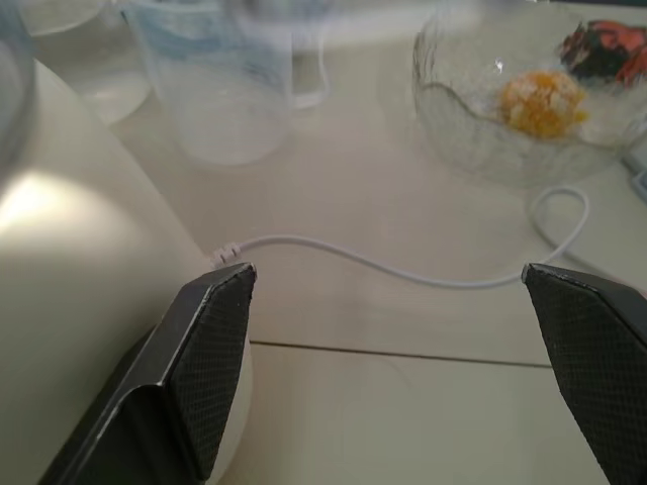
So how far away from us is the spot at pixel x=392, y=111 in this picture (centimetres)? 31.4 cm
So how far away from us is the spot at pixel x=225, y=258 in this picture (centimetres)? 22.8 cm
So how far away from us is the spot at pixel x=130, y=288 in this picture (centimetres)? 7.9 cm
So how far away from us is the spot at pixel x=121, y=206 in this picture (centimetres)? 8.7 cm
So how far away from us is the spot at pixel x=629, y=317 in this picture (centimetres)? 6.5 cm
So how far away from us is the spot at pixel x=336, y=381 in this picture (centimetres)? 20.3 cm
